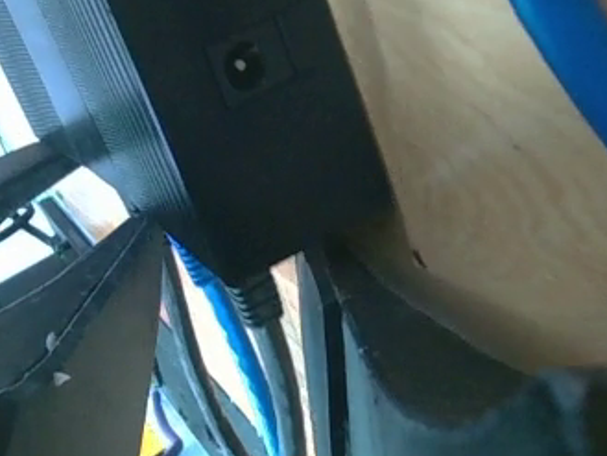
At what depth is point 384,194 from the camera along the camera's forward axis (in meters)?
0.118

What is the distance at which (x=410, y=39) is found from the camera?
0.093 meters

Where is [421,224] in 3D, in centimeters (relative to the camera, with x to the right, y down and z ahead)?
(1.7, -0.1, 11.6)

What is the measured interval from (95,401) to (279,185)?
0.125 ft

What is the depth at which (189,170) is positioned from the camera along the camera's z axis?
10.8 cm

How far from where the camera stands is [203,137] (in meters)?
0.107

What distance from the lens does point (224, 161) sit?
4.28 inches

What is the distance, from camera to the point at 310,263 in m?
0.122

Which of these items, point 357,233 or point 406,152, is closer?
point 406,152

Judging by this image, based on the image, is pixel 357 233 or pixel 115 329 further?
pixel 357 233

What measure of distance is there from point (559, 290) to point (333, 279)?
0.031 meters

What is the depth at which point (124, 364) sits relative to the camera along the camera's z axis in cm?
11.3

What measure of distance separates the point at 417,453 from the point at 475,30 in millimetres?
48

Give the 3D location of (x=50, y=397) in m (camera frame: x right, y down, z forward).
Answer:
(-0.025, 0.016, 0.078)

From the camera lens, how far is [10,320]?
0.094 m

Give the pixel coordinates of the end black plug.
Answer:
(257,296)

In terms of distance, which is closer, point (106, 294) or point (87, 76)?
point (106, 294)

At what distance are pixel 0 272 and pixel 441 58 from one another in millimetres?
521
